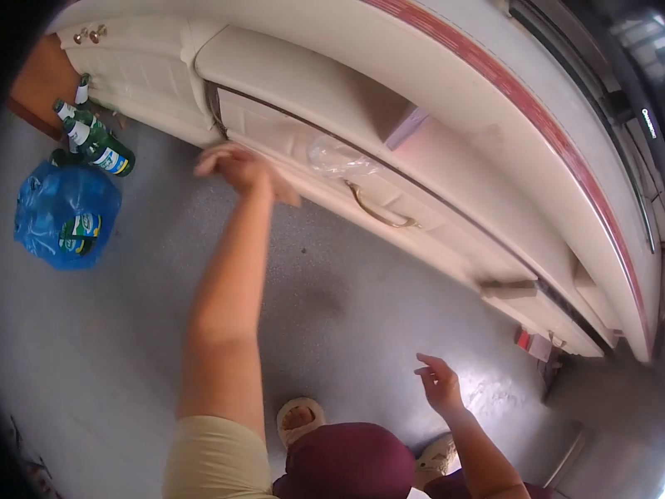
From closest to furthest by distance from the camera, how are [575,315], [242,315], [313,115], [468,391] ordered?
[313,115]
[242,315]
[575,315]
[468,391]

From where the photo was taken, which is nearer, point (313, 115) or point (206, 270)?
point (313, 115)

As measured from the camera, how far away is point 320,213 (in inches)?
20.96

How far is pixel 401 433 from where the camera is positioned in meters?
0.539

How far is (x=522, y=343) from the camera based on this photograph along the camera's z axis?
1.982ft

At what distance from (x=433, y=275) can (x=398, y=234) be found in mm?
209

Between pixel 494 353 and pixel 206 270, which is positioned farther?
pixel 494 353

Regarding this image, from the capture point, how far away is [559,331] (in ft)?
1.326

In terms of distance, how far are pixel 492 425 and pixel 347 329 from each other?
68.9cm

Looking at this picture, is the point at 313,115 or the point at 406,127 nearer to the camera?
the point at 406,127

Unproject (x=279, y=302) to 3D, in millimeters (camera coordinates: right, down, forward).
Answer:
(-111, 108, 515)

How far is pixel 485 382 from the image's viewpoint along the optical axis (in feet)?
1.973

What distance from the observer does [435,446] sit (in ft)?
1.964

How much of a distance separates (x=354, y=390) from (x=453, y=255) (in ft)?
1.235

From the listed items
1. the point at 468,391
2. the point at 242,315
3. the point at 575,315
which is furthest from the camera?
the point at 468,391

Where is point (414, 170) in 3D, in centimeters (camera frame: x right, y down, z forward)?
(8.5, -8.4, 25.3)

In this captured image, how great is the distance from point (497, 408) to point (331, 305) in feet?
2.288

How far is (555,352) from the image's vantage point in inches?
25.95

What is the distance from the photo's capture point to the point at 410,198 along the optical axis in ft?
1.040

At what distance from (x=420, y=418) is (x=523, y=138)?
2.243ft

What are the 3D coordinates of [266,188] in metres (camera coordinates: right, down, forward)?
(-0.098, -0.091, 0.365)

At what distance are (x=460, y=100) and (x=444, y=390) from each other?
1.365 ft

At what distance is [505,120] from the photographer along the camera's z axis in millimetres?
108
